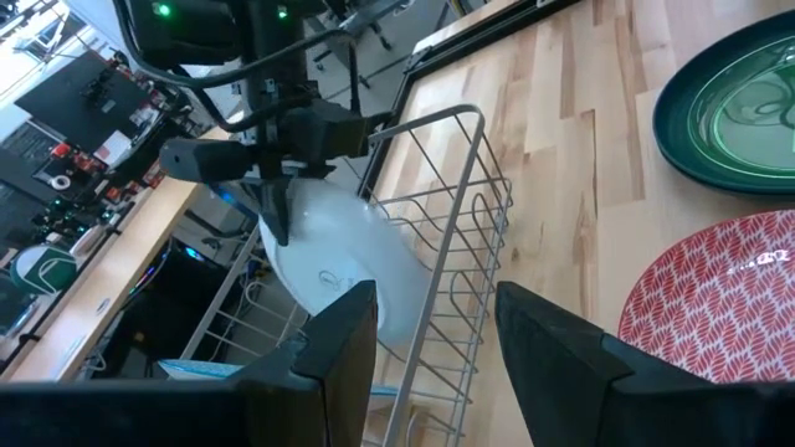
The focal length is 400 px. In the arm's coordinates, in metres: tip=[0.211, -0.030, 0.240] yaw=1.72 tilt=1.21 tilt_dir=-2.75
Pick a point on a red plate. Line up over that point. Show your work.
Red plate: at (708, 316)
Where the gripper would land: below the image
Gap right in the image ≈ 0.092 m
Gap up in the image ≈ 0.095 m
Image right, in the arm's axes = (cos(yaw), sin(yaw)) = (cos(1.72), sin(1.72)) = (-0.149, 0.989)
Image up, in the arm's axes = (-sin(yaw), cos(yaw)) = (-0.989, -0.149)
Move = gap right · image right + gap up · image up = 0.092 · (-0.149, 0.989) + 0.095 · (-0.989, -0.149) = (-0.108, 0.077) m
Goal = tip + move = (0.211, -0.030) + (-0.108, 0.077) = (0.103, 0.047) m
Length of the move = √((-0.108)² + 0.077²) = 0.133 m
Lined up to begin with (within 0.02 m)? 0.133 ≥ 0.02, so no
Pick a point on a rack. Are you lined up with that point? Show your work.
Rack: at (431, 221)
Where the gripper would land: below the image
Gap right in the image ≈ -0.127 m
Gap up in the image ≈ 0.318 m
Image right, in the arm's axes = (cos(yaw), sin(yaw)) = (cos(1.72), sin(1.72)) = (-0.149, 0.989)
Image up, in the arm's axes = (-sin(yaw), cos(yaw)) = (-0.989, -0.149)
Move = gap right · image right + gap up · image up = -0.127 · (-0.149, 0.989) + 0.318 · (-0.989, -0.149) = (-0.296, -0.173) m
Goal = tip + move = (0.211, -0.030) + (-0.296, -0.173) = (-0.085, -0.203) m
Length of the move = √((-0.296)² + (-0.173)²) = 0.343 m
Lined up (within 0.02 m)? 0.343 ≥ 0.02, so no
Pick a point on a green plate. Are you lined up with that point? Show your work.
Green plate: at (724, 111)
Where the gripper would land: below the image
Gap right in the image ≈ 0.188 m
Gap up in the image ≈ 0.265 m
Image right, in the arm's axes = (cos(yaw), sin(yaw)) = (cos(1.72), sin(1.72)) = (-0.149, 0.989)
Image up, in the arm's axes = (-sin(yaw), cos(yaw)) = (-0.989, -0.149)
Move = gap right · image right + gap up · image up = 0.188 · (-0.149, 0.989) + 0.265 · (-0.989, -0.149) = (-0.290, 0.146) m
Goal = tip + move = (0.211, -0.030) + (-0.290, 0.146) = (-0.079, 0.116) m
Length of the move = √((-0.290)² + 0.146²) = 0.325 m
Lined up (within 0.02 m)? 0.325 ≥ 0.02, so no
